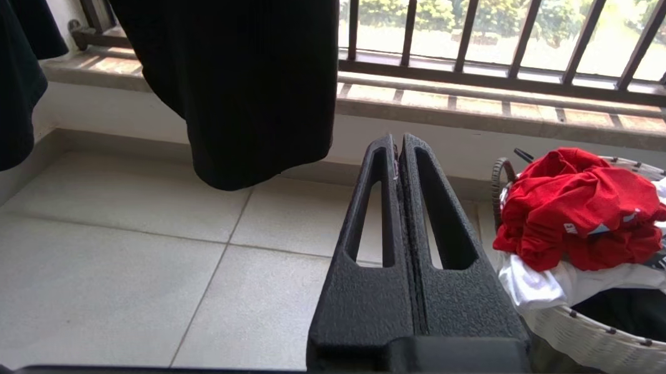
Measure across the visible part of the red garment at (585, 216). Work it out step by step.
Actual span ≈ 14.5 cm
Edges: (567, 257), (610, 164)
Span in the image = sqrt((610 - 567)^2 + (257 - 164)^2) = 102 px
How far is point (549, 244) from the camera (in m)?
0.53
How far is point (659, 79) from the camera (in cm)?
100.1
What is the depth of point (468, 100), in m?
0.97
